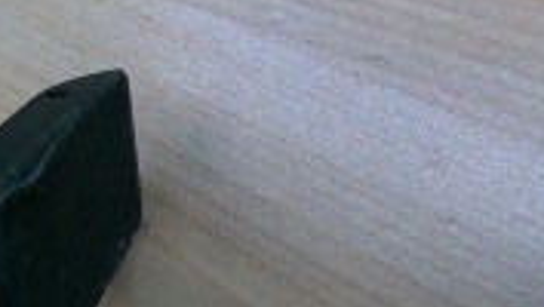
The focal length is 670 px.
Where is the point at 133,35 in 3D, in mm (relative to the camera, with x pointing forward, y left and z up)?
(117, 24, 21)

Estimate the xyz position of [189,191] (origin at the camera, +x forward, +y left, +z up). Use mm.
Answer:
(106, 12, -6)

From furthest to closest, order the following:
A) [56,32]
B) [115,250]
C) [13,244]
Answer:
[56,32] → [115,250] → [13,244]

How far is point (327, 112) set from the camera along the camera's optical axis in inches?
4.26

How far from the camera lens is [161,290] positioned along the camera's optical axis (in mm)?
101

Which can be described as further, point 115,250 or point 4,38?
point 4,38

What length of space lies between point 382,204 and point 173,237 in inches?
1.24

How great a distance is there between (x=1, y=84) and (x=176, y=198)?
0.037 meters

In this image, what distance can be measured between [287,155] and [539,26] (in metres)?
0.049

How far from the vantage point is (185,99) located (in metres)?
0.112

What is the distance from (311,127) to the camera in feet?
0.353

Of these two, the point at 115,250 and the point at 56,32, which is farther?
the point at 56,32

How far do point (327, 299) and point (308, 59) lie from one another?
39 millimetres

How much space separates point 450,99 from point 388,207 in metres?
0.021

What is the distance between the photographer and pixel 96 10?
0.394ft

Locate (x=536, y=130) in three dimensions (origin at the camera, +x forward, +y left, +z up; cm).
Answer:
(10.3, -4.2, 0.4)

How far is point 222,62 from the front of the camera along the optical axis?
11.3cm

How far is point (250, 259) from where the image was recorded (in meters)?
0.101

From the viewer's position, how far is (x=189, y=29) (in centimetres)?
11.7

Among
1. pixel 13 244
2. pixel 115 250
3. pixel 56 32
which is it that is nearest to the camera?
pixel 13 244

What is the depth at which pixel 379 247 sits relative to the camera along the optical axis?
0.326 ft
